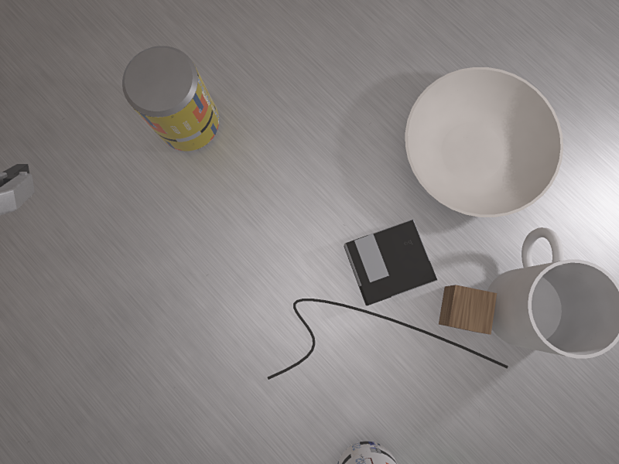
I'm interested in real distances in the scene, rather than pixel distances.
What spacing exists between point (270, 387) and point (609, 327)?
33.7 cm

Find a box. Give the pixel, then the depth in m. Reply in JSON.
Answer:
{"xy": [390, 262], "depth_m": 0.508}

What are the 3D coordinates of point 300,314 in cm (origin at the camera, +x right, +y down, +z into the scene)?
(-1.0, 9.2, 52.7)

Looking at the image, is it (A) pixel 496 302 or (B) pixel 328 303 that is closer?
(A) pixel 496 302

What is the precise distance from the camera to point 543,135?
1.727 ft

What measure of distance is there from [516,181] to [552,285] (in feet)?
0.402

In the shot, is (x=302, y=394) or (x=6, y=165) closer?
(x=302, y=394)

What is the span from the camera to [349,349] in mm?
520

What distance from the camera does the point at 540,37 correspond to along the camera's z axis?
57.4 cm

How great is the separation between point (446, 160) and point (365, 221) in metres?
0.119

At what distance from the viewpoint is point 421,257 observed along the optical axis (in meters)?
0.508

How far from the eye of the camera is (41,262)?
0.541m

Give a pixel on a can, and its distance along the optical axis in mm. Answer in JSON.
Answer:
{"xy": [171, 97], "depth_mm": 452}

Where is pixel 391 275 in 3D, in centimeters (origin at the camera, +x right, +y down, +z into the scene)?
(8.7, 4.7, 50.6)

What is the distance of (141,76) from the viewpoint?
0.456 metres

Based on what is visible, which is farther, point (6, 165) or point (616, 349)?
point (6, 165)

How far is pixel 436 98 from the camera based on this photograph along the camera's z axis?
0.537 m

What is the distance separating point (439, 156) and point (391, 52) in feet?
0.468

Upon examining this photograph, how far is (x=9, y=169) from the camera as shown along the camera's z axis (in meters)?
0.333

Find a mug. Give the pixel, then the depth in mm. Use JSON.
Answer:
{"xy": [558, 304], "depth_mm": 520}

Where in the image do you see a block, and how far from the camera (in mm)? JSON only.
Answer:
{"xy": [467, 308], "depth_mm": 483}
